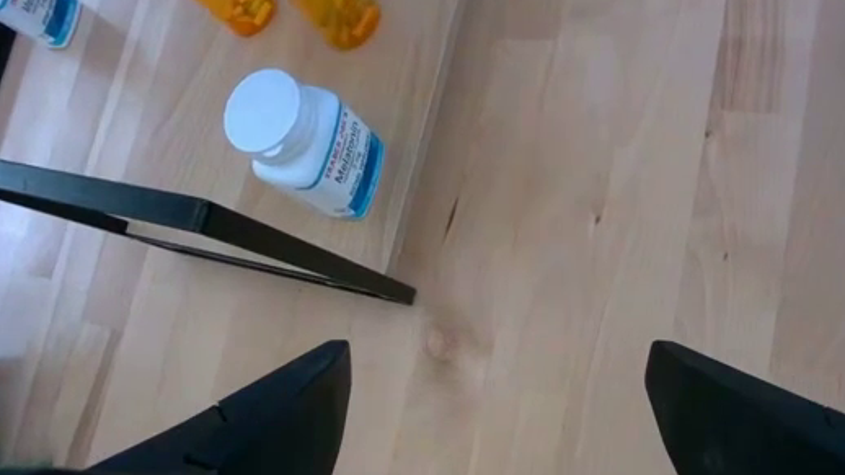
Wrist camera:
If objects in the photo were listed from top to bottom, which of the tiny bottle at (x=245, y=7) or the white bottle at (x=315, y=150) would come earlier?

The tiny bottle.

Because of the tiny bottle at (x=245, y=7), which side of the frame is the risky lane, left or right?

Left.

If the camera image is displayed rotated a half-turn, which side, right or left, would the white bottle at (x=315, y=150) be on relative to the black frame rail at (x=97, y=203)?

Left.

Is the list [the black frame rail at (x=97, y=203), the white bottle at (x=315, y=150)] already sorted by image x from largest to smallest, with x growing rightward?

No.

A time-of-flight sensor at the camera times light round trips. Which gives the longer round trip: the tiny bottle at (x=245, y=7) or the black frame rail at (x=97, y=203)?

The tiny bottle.

With one ping from a sonar on the camera, would it pick up the echo off the black frame rail at (x=97, y=203) before the one off the tiny bottle at (x=245, y=7)?

Yes.

